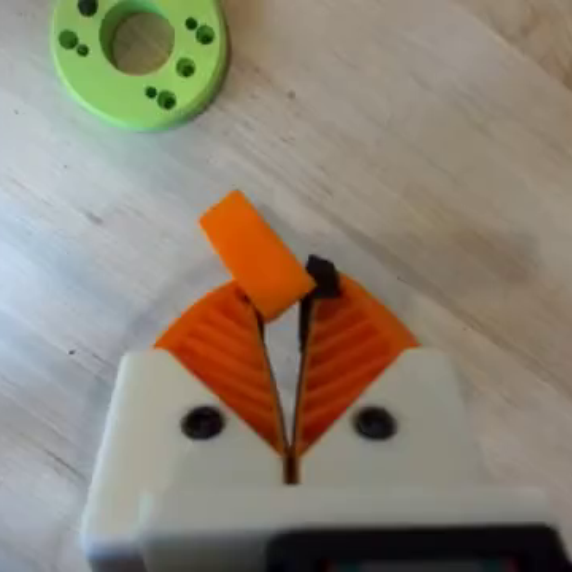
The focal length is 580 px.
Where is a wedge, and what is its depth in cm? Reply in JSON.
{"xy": [256, 259], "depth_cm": 19.0}
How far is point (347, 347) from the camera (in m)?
0.167
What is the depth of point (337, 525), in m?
0.097
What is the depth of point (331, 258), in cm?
34.2
